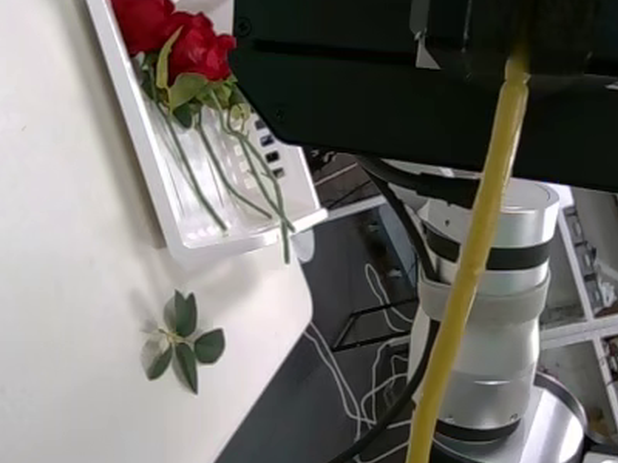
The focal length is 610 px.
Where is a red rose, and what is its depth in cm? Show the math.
Position in the image: (141, 22)
Edge pixels: (119, 23), (169, 23)
Apparent size = 169 - 119 = 50 px
Actual size ~ 5.2 cm
Depth = focal length * actual size / apparent size = 610 * 5.2 / 50 = 63.4 cm
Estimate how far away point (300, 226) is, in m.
0.764
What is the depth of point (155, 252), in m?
0.660
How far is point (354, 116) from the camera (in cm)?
13.1
